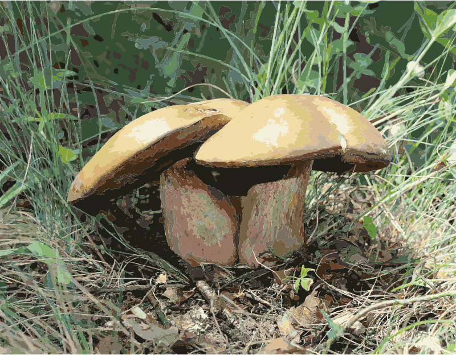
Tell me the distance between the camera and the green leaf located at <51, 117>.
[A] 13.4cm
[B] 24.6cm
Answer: B
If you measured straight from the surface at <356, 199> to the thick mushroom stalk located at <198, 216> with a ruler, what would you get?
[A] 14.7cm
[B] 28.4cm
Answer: A
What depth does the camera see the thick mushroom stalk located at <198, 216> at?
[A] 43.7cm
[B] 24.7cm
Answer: B
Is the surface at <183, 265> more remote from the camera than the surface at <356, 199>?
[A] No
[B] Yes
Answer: A
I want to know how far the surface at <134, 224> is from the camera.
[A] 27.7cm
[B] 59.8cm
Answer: A
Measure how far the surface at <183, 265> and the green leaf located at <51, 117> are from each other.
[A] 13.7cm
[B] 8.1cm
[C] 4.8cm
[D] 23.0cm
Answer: A
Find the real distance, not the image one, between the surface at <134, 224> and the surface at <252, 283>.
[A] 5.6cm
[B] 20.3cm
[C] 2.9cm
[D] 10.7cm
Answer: D
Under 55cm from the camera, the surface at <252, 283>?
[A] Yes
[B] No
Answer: A
